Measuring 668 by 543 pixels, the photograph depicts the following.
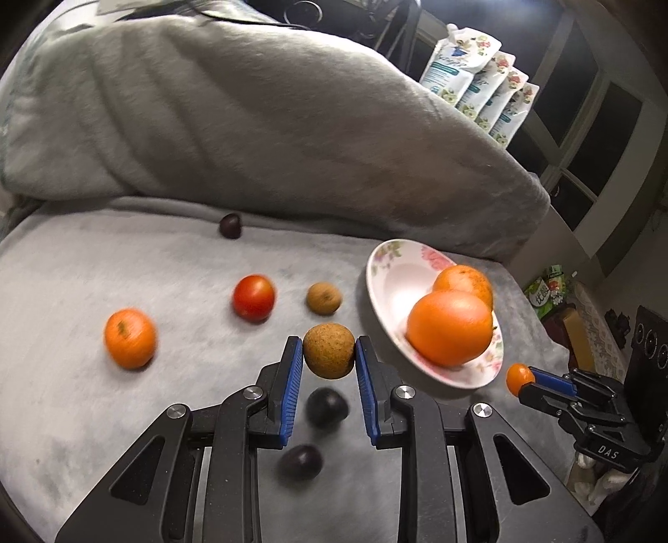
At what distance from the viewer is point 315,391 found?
0.501 feet

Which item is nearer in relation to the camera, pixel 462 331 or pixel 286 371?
pixel 286 371

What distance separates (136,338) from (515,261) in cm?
71.9

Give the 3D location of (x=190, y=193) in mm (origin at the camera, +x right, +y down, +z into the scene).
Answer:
(-137, -83, 217)

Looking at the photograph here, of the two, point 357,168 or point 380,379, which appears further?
point 357,168

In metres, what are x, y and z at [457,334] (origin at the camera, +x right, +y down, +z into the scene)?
(0.095, 0.042, 0.171)

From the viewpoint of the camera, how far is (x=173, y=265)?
18.4 cm

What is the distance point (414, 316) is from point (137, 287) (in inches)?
8.70

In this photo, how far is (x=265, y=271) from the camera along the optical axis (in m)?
0.219

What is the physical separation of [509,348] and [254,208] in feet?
1.204

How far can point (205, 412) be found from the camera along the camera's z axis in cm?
7.3

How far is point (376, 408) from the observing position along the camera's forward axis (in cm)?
7.4

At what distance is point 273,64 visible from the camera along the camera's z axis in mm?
141

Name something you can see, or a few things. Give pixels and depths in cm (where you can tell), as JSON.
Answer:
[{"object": "brown fruit", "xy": [329, 350], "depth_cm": 11.6}, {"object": "grey blanket", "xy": [84, 418]}, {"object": "tomato", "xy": [254, 298], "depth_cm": 17.0}]

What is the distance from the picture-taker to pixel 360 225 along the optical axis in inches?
11.99

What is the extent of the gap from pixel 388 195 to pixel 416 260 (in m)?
0.081

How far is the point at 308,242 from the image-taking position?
26.8cm
